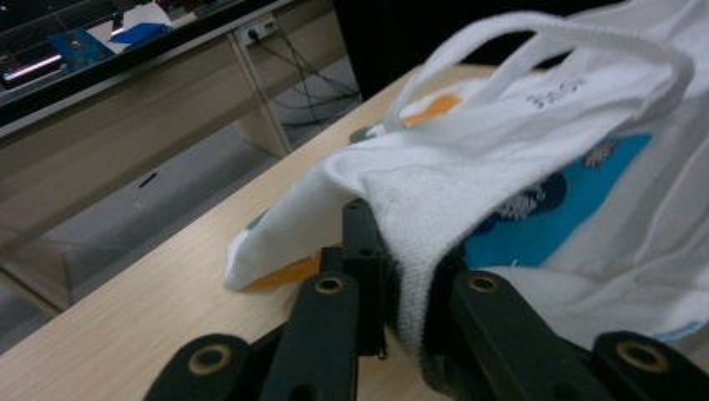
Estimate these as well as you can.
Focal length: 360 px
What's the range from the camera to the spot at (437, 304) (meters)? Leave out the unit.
0.080
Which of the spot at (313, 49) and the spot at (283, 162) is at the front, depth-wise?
spot at (283, 162)
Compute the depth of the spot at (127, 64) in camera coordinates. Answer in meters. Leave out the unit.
0.944
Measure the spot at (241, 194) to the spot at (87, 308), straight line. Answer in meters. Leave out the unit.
0.233
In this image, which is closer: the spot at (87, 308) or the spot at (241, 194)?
spot at (87, 308)
